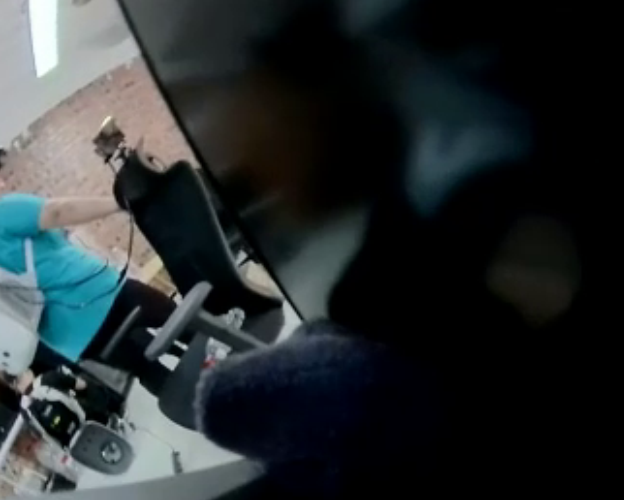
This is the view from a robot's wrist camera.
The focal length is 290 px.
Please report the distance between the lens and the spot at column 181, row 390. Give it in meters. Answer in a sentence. In camera coordinates, the spot at column 181, row 390 has a depth of 0.988m.
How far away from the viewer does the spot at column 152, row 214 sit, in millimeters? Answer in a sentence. From where the picture was taken, the spot at column 152, row 214 is about 1044mm away.
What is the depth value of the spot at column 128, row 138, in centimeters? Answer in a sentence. The camera sees the spot at column 128, row 138 at a depth of 298.7cm.
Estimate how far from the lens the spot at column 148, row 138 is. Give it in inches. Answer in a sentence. The camera is separated from the spot at column 148, row 138 by 122.1in.
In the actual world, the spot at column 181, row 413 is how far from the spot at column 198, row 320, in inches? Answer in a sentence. The straight-line distance between the spot at column 181, row 413 and the spot at column 198, row 320 is 17.5in.
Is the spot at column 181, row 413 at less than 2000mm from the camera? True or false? True.
